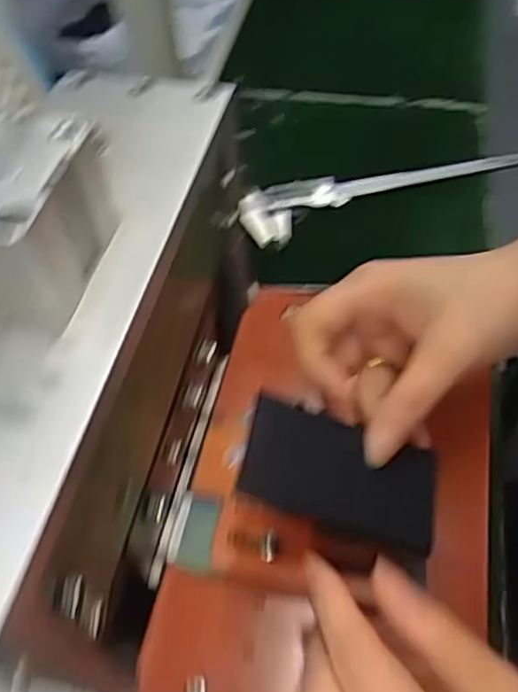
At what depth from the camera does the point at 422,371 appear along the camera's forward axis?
10.62 inches

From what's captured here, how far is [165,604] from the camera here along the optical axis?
28.1 cm

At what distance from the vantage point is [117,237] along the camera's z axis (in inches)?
8.90

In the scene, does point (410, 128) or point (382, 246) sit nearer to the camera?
point (382, 246)

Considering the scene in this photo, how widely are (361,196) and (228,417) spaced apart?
336 millimetres

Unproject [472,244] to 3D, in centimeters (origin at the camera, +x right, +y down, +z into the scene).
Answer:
(19.6, -9.3, 59.2)

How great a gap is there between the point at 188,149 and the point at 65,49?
539 mm

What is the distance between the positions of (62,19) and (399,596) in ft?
2.71

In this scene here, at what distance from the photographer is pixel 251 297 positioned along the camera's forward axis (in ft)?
1.25

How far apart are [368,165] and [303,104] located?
0.10 m

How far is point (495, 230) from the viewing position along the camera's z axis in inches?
23.19

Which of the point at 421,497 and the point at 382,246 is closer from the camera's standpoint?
the point at 421,497

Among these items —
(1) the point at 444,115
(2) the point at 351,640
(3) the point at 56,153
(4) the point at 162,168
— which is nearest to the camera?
(3) the point at 56,153

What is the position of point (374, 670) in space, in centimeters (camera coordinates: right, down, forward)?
(3.6, 10.1, 20.5)

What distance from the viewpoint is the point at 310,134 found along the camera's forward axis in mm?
684

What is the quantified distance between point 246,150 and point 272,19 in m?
0.31

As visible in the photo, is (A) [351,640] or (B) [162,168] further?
(B) [162,168]

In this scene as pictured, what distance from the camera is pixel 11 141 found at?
200 mm

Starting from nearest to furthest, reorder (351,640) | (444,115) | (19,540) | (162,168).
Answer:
1. (19,540)
2. (351,640)
3. (162,168)
4. (444,115)

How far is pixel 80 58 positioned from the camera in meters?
0.71

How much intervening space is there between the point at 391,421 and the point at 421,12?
799mm

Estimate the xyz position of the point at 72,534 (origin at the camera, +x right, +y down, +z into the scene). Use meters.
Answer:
(-0.054, 0.055, 0.192)

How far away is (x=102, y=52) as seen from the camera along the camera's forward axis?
0.72 m
